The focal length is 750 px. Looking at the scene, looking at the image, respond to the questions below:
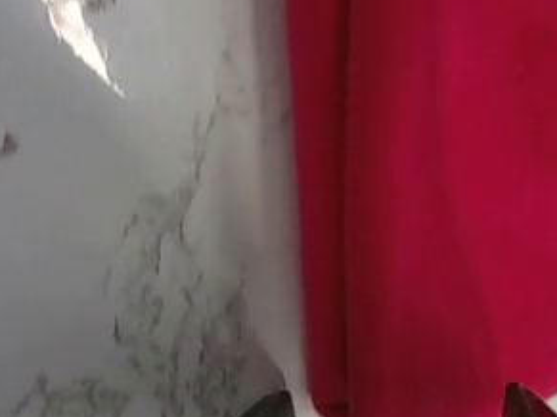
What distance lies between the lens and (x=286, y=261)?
0.135 meters

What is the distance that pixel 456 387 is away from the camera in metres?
0.152

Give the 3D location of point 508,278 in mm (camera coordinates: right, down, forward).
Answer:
(48, 14, 154)

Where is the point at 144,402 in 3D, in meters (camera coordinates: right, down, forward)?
(-0.023, 0.033, 0.130)

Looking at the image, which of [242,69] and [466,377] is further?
[466,377]

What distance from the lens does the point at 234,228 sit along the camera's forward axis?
0.417ft

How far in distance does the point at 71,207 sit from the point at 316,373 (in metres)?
0.058

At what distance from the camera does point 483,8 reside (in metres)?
0.131

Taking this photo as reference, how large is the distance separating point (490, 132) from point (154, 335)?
0.071 m

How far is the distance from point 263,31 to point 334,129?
0.019 meters

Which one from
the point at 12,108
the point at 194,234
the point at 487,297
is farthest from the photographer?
the point at 487,297

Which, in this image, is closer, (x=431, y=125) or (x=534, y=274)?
(x=431, y=125)

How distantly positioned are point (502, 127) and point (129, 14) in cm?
7.1

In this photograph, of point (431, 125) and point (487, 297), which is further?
point (487, 297)

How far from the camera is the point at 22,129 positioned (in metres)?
0.104

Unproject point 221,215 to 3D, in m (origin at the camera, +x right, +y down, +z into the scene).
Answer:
(-0.009, 0.001, 0.125)

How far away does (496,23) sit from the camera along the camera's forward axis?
0.438ft

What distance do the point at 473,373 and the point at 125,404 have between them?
7.2 cm

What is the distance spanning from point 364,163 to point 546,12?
0.048 metres

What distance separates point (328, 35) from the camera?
117mm

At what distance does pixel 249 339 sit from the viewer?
138 millimetres

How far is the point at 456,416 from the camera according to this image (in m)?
0.155

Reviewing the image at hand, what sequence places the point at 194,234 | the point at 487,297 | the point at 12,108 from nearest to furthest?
the point at 12,108
the point at 194,234
the point at 487,297
